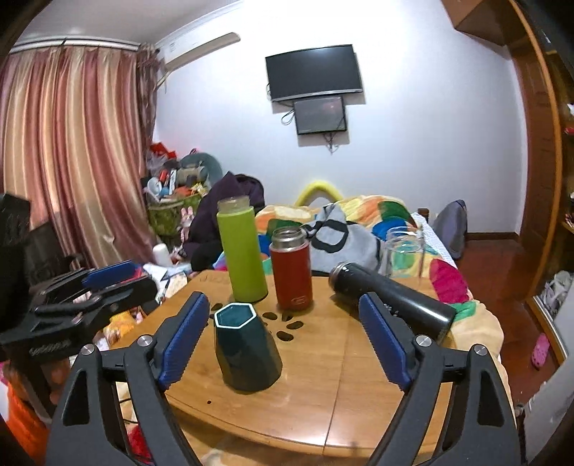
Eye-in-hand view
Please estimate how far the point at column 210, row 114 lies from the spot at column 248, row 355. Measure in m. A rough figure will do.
Estimated: 2.2 metres.

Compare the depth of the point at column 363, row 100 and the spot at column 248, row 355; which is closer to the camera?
The spot at column 248, row 355, it seems.

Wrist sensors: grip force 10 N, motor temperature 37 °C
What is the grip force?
10 N

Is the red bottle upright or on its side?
The red bottle is standing upright.

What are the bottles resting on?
They are on a light brown wooden tabletop with a rounded edge.

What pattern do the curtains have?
The curtains have vertical stripes in reddish and beige tones.

